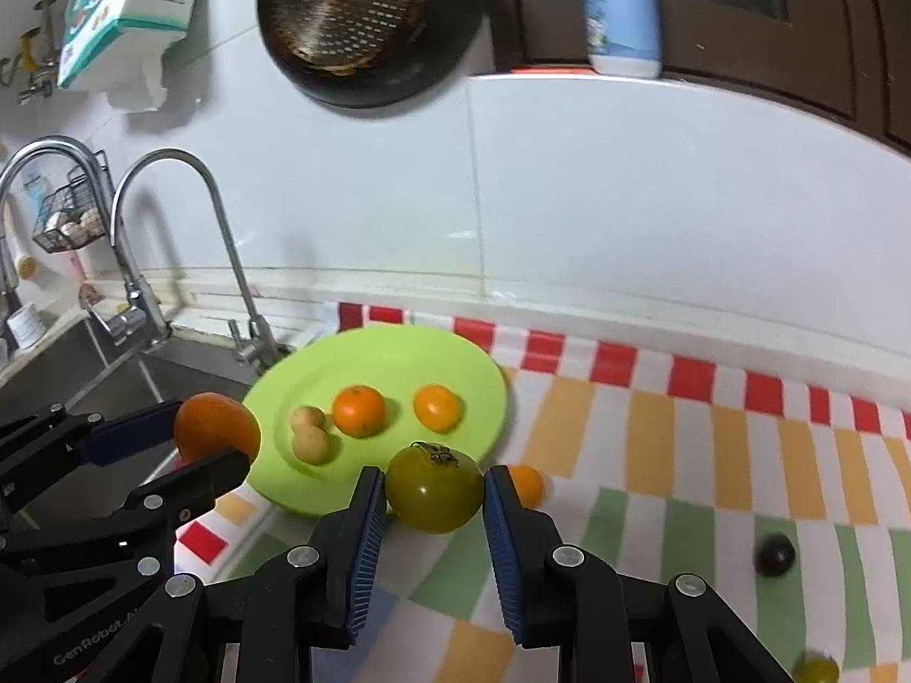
[request] Robot gripper fingers open to 0.08 metres: is the orange seen at x=358, y=412 too wide to fit between them?
[reply] No
[request] Someone wants to drag the green plate seen at x=395, y=360 to the striped cloth seen at x=670, y=461. Do they drag it right or left in the picture?
[reply] Right
[request] The green fruit seen at x=433, y=485 stays put; if you carried the striped cloth seen at x=670, y=461 there, would you move it right or left across the image?
[reply] Left
[request] The orange seen at x=358, y=412 is the destination. Which way should the striped cloth seen at x=670, y=461 be pushed: left or right?
[reply] Left
